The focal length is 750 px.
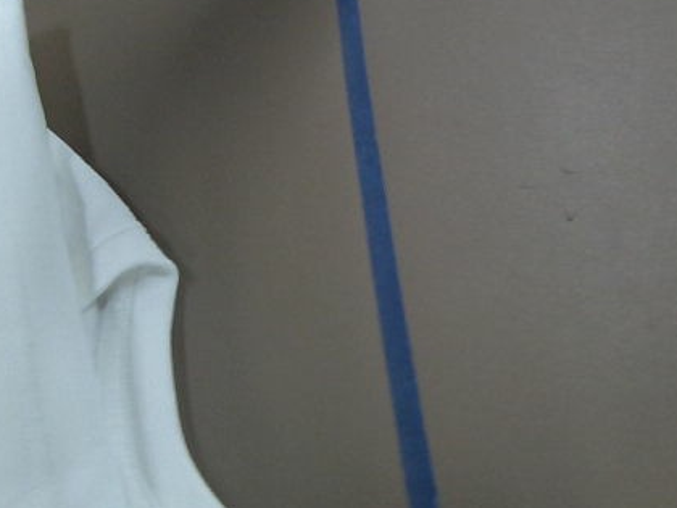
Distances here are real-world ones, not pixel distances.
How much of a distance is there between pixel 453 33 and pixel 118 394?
0.208 m

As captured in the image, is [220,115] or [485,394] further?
[220,115]

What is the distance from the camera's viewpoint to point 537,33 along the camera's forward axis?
32.6cm

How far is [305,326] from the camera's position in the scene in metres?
0.280

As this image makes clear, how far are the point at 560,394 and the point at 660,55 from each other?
0.516 feet

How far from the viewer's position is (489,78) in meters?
0.319

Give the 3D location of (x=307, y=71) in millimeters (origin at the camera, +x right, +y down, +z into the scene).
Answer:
(-14, -82, 338)

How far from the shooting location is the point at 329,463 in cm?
25.5

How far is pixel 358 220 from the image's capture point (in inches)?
11.70

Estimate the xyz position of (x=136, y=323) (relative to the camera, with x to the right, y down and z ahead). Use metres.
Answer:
(-0.078, 0.027, 0.293)

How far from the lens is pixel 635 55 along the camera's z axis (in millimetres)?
311

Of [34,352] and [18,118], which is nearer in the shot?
[34,352]

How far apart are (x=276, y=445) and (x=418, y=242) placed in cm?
9.2

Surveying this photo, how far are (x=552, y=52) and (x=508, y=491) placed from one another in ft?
0.615

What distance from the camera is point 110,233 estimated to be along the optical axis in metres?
0.314

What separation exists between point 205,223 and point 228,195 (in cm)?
1.5

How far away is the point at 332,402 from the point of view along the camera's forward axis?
265mm

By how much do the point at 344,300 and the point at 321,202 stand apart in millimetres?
45

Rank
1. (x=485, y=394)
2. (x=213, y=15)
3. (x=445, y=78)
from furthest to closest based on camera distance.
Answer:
(x=213, y=15) > (x=445, y=78) > (x=485, y=394)

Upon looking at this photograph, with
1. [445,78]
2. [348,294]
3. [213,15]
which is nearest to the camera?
[348,294]

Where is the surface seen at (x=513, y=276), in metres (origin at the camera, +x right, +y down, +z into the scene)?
(0.065, 0.008, 0.274)

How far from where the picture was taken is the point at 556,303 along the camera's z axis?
26.6 centimetres

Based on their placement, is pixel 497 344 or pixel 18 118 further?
pixel 18 118
